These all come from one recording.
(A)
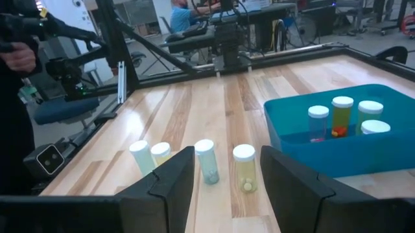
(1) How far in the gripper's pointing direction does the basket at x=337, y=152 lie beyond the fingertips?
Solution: 12.0 centimetres
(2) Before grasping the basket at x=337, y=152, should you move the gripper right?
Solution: yes
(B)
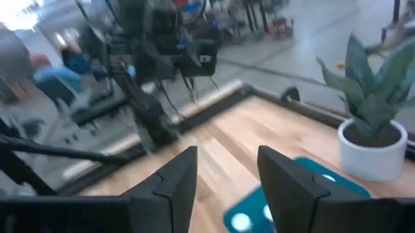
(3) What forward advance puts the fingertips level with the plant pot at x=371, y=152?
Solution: 20.4 centimetres
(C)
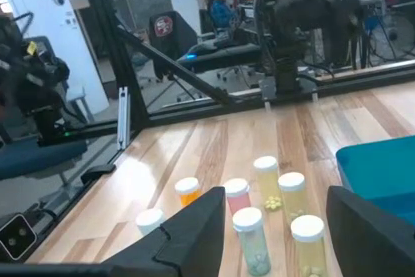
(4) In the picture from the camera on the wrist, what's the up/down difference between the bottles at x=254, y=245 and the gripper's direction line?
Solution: down: 12.9 centimetres
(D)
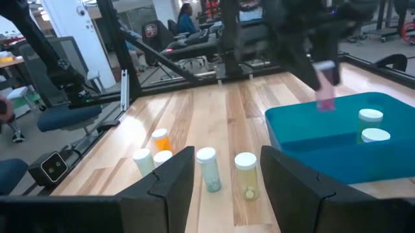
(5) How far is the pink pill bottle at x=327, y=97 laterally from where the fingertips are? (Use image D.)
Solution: right: 13.9 centimetres
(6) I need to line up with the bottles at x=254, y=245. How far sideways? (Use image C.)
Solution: left: 0.3 centimetres
